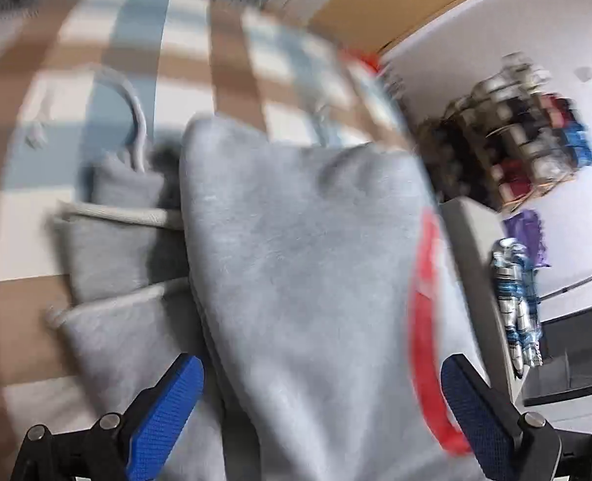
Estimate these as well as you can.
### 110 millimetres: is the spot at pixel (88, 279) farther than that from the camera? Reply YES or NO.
YES

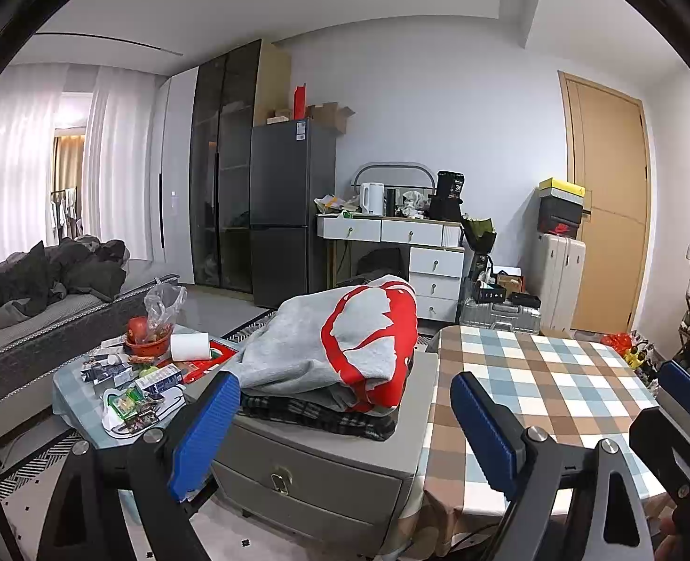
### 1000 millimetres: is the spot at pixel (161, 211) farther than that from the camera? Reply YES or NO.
YES

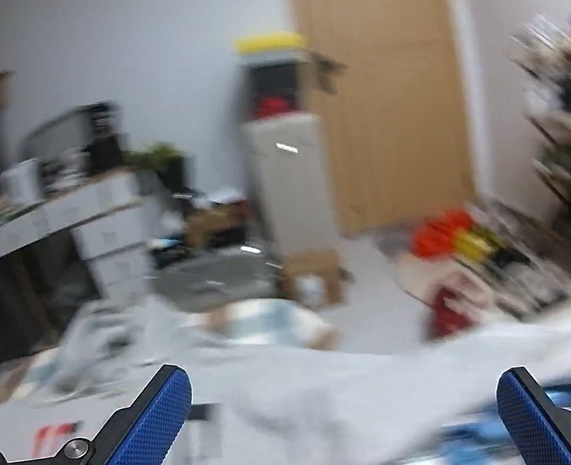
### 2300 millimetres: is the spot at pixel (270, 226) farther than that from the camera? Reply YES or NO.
NO

